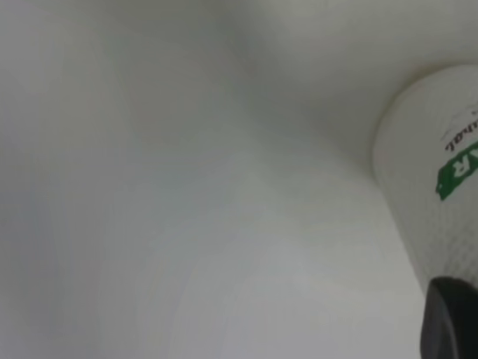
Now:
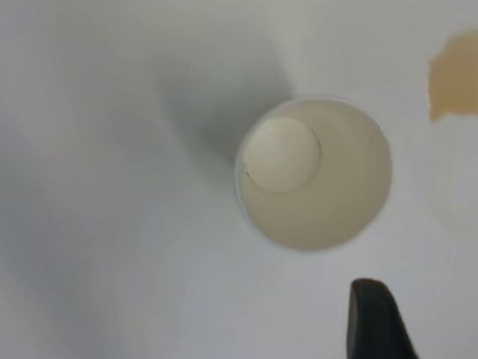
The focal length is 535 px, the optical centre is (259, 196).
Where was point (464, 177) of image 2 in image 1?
out of view
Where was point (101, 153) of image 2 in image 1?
[59, 59]
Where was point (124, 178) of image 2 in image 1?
[107, 116]
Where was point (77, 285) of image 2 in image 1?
[5, 301]
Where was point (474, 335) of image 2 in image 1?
out of view
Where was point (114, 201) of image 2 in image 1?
[83, 160]
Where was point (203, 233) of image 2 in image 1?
[248, 231]
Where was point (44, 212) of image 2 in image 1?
out of view
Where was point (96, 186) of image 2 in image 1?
[47, 125]
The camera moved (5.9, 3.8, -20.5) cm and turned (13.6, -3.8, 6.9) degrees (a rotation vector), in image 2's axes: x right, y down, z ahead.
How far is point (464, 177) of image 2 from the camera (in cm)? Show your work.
Same point in image 1: out of view, so can't triangulate
Depth ≈ 44.2 cm
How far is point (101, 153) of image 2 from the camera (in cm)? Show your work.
Same point in image 1: (59, 59)
Lens distortion: small
Corrected for the turn = (59, 59) rotated by (-13.6, 3.8, -6.9) degrees = (96, 212)
Disparity in y = 212 − 153 = 59 px
Pixels from centre = 212 − 196 = 16 px
Depth = (focal length × move down − pixels from centre × move ahead) ÷ disparity = (535 × 3.8 − 16 × (-20.5)) ÷ 59 = (2033 − (-328)) ÷ 59 = 2361 ÷ 59 = 40.0 cm
